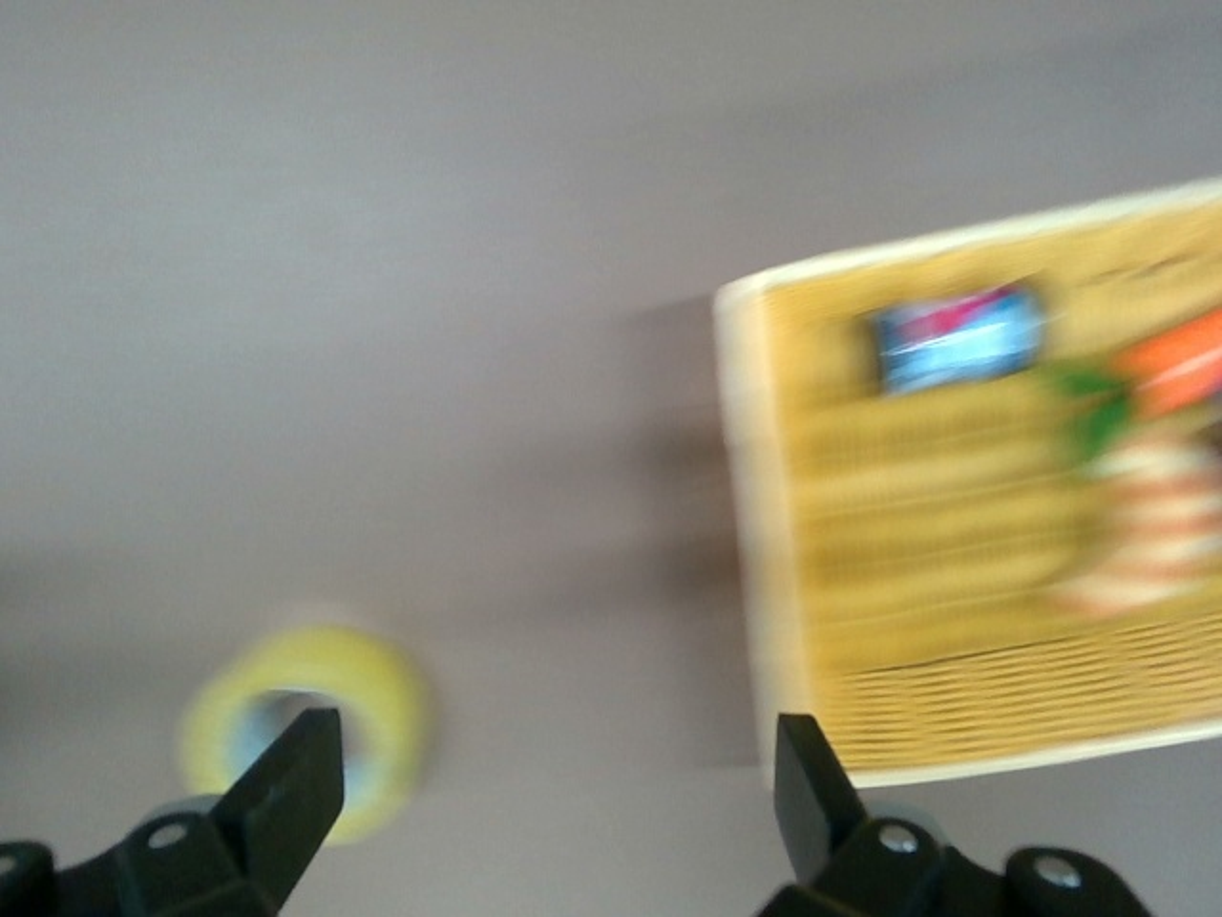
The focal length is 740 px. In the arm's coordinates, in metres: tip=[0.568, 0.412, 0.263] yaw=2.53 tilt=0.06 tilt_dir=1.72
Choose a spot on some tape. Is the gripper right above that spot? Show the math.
Tape: pixel (392, 705)
Going straight down, the gripper lands at: (571, 490)
Error right in the picture ≈ -0.103 m
Error up in the picture ≈ -0.118 m
Picture right, in the arm's axes = (cos(yaw), sin(yaw)) = (cos(2.53), sin(2.53)) = (-0.819, 0.574)
Picture up, in the arm's axes = (-sin(yaw), cos(yaw)) = (-0.574, -0.819)
Move = error right × picture right + error up × picture up = -0.103 × (-0.819, 0.574) + (-0.118) × (-0.574, -0.819) = (0.152, 0.038) m
New position = tip + move = (0.568, 0.412) + (0.152, 0.038) = (0.720, 0.450) m
Distance to move = √(0.152² + 0.038²) = 0.157 m
Lined up (within 0.02 m)? 0.157 ≥ 0.02, so no
